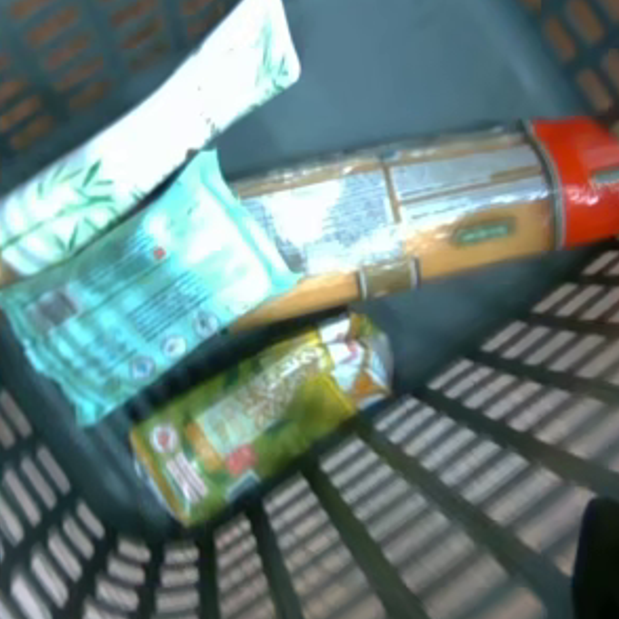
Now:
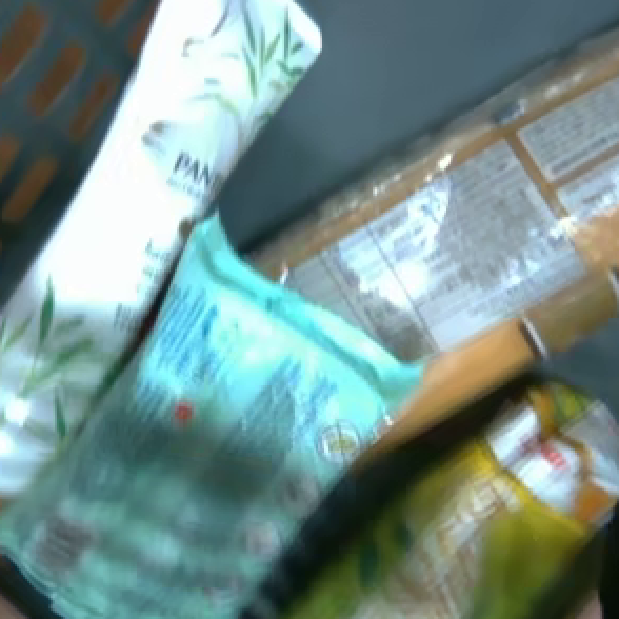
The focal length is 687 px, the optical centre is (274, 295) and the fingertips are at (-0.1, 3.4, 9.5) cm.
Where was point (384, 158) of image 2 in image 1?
[313, 156]
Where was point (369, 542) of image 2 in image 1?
[235, 368]
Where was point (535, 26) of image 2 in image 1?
[421, 115]
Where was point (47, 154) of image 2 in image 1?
[112, 75]
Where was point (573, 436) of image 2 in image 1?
[365, 342]
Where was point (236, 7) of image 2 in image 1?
[263, 39]
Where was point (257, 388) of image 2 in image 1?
[205, 255]
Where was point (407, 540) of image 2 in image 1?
[258, 369]
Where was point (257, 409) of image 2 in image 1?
[201, 267]
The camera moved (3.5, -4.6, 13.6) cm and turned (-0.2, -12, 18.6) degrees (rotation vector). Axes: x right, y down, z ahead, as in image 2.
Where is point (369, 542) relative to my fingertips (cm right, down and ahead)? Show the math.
In image 1: (235, 368)
Lens distortion: small
Corrected for the turn = (235, 368) rotated by (0.2, 12, -18.6) degrees = (403, 352)
Disparity in y = 352 - 542 = -190 px
Pixels from centre = 352 - 295 = 57 px
Depth = (focal length * move down - pixels from centre * move ahead) / disparity = (687 * (-4.6) - 57 * 13.6) / (-190) = (-3160.2 - 775.2) / (-190) = -3935.4 / (-190) = 20.7 cm
Right of the camera = (x - centre x) * depth / focal length = (369 - 274) * 20.7 / 687 = 2.9 cm
Down from the camera = (y - centre y) * depth / focal length = (542 - 295) * 20.7 / 687 = 7.4 cm
Offset = (right, down, depth) - fingertips = (2.9, 7.4, 20.7) - (-0.1, 3.4, 9.5) = (3.0, 4.0, 11.2) cm
Between the fingers? no
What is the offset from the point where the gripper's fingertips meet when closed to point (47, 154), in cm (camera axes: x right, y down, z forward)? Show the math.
In image 1: (112, 75)
Lens distortion: small
Corrected for the turn = (112, 75) rotated by (0.2, 12, -18.6) degrees = (197, 119)
Disparity in x = 197 - 47 = 150 px
Pixels from centre = 197 - 274 = -77 px
Depth = (focal length * move right - pixels from centre * move ahead) / disparity = (687 * 3.5 - (-77) * 13.6) / 150 = (2404.5 - (-1047.2)) / 150 = 3451.7 / 150 = 23.0 cm
Right of the camera = (x - centre x) * depth / focal length = (47 - 274) * 23.0 / 687 = -7.6 cm
Down from the camera = (y - centre y) * depth / focal length = (154 - 295) * 23.0 / 687 = -4.7 cm
Offset = (right, down, depth) - fingertips = (-7.6, -4.7, 23.0) - (-0.1, 3.4, 9.5) = (-7.5, -8.1, 13.5) cm
Between the fingers? no
